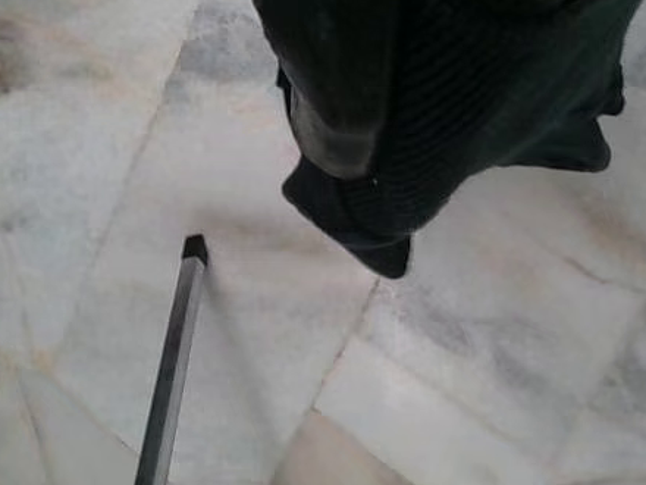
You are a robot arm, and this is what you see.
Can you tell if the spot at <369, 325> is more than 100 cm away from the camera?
No
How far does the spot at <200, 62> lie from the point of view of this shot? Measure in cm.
About 65.1 cm
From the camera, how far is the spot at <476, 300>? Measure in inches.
About 25.7 in
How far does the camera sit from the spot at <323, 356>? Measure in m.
About 0.700 m
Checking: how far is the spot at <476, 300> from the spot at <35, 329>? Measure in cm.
About 54.5 cm
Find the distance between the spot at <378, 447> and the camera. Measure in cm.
About 71.4 cm
